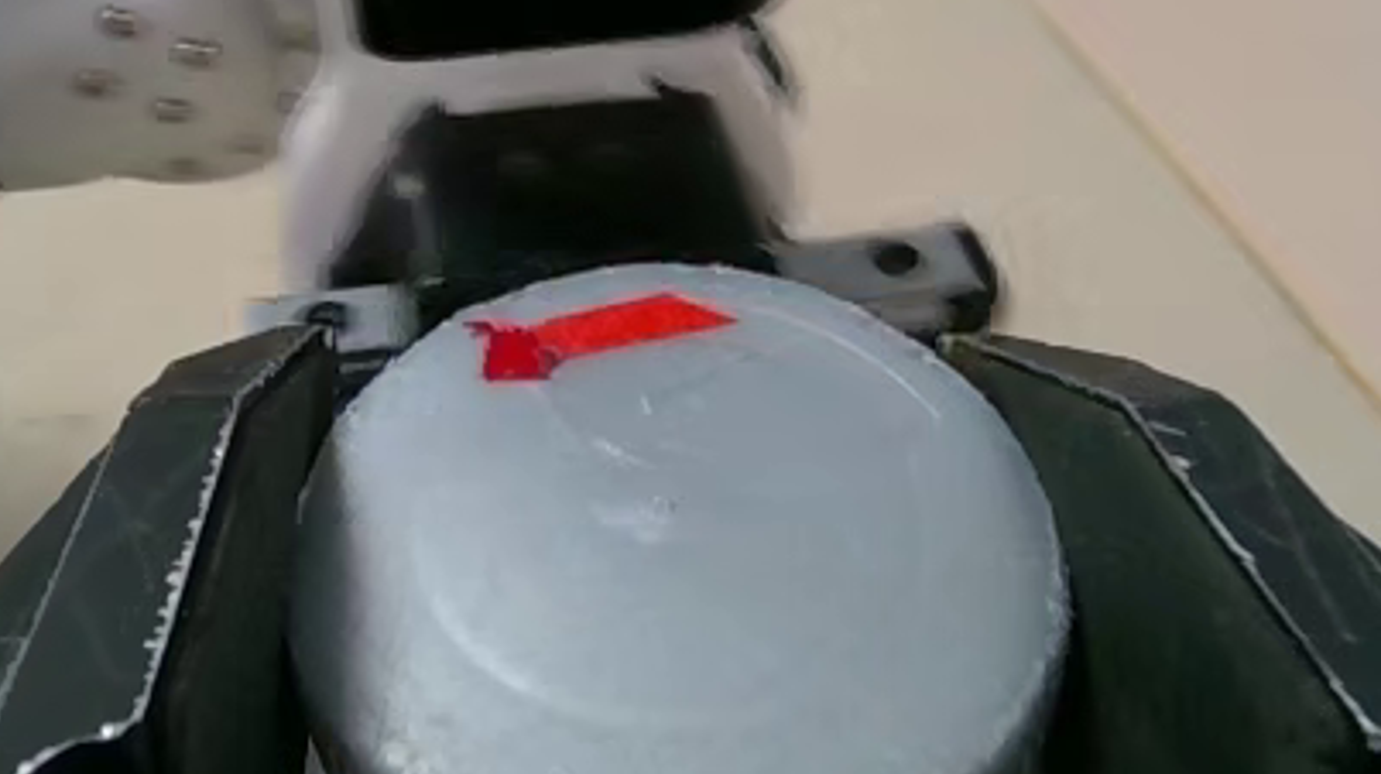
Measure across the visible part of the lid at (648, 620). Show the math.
Real size: about 4.4 cm
Endpoints: (300, 568), (1056, 683)
Size in the image = sqrt((1056 - 300)^2 + (683 - 568)^2) = 765 px
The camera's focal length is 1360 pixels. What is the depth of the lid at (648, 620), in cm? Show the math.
Distance from the camera = focal length * real size / size in the image = 1360 * 4.4 / 765 = 7.8 cm
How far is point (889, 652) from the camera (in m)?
0.075
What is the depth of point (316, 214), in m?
0.158
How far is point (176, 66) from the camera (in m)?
0.197
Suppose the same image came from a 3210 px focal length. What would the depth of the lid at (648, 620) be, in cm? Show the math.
Distance from the camera = focal length * real size / size in the image = 3210 * 4.4 / 765 = 18.5 cm
